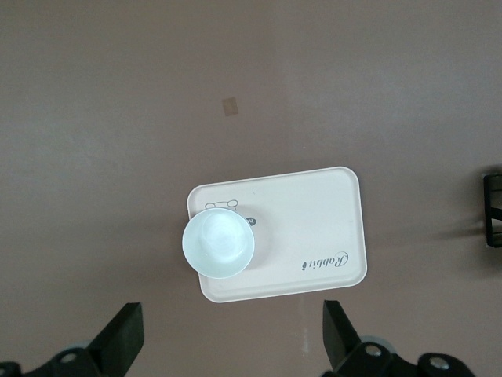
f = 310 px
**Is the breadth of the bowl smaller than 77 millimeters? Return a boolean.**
False

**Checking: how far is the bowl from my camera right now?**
538 millimeters from the camera.

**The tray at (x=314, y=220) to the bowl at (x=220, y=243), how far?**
About 173 millimeters.

